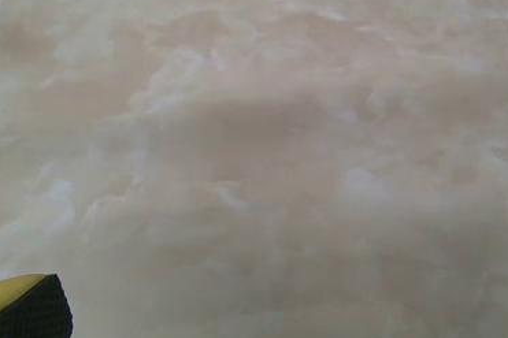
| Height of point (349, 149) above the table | 0.0 cm |
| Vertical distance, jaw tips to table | 8.2 cm |
